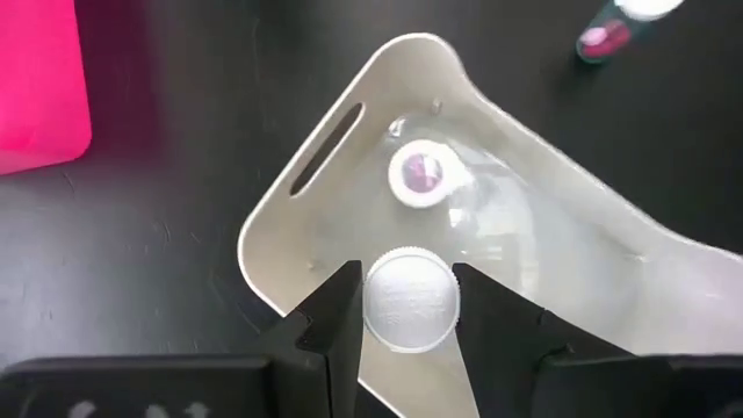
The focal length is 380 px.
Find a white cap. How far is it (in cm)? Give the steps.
Location: (411, 286)
Edges: (412, 247), (412, 352)
Size in pixels = 352 - 247 = 105 px
Real size: about 2.7 cm
Distance = focal length * real size / size in pixels = 380 * 2.7 / 105 = 9.8 cm
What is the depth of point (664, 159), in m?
0.225
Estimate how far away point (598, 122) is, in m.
0.230
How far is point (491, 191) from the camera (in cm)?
23.5
